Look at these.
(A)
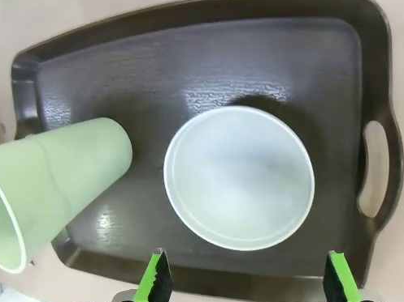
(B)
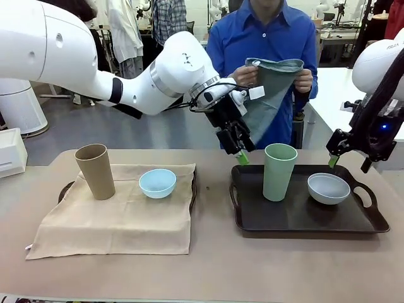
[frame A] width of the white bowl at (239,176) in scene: 4.5 in
